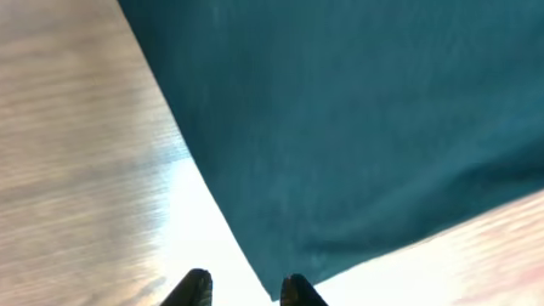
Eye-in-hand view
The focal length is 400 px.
Q1. Determine whether point column 205, row 214 is positioned farther from the camera than point column 169, row 107. (Y/N)
A1. Y.

Q2. Quick one: depth of point column 177, row 106 in m? No need to be exact.
A2. 0.21

Q3. Which is at a greater distance from the camera, point column 486, row 126 or point column 374, row 4?
A3. point column 486, row 126

Q4. What distance separates point column 205, row 214 from point column 534, row 3 in m? No need to be exact.
A4. 0.22

Q5. what depth is point column 534, row 3 at
In m, please. No need to be exact.
A5. 0.23

